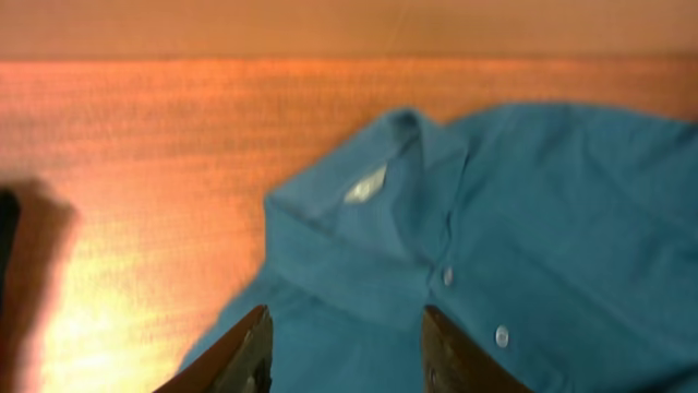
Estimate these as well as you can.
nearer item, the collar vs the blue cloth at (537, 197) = The collar
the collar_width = 13.5 centimetres
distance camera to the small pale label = 30.0 centimetres
